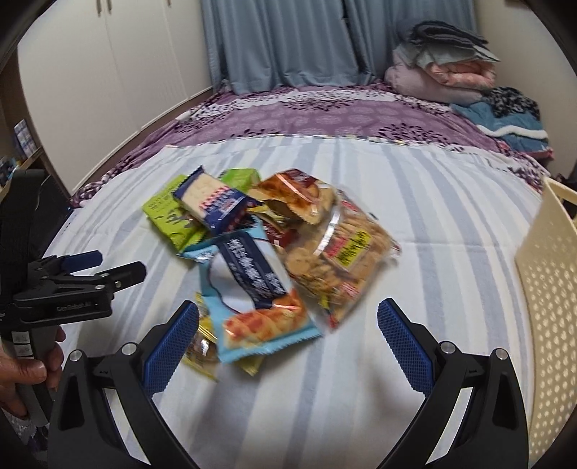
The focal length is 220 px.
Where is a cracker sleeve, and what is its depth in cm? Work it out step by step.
Pixel: (213, 202)
Edges: (195, 218), (227, 185)
Apparent size = √((227 − 195)² + (218 − 185)²) = 46 px
Physical size ≈ 4.5 cm
Depth = focal length × physical size ÷ apparent size = 220 × 4.5 ÷ 46 = 21.5 cm
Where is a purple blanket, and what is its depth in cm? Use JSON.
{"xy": [325, 112], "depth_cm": 77.0}
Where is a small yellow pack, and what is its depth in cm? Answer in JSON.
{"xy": [202, 352], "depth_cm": 14.2}
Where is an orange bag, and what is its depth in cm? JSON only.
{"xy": [296, 195], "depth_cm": 19.4}
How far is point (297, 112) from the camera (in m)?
0.787
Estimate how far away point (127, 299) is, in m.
0.208
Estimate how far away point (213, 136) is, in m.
0.738
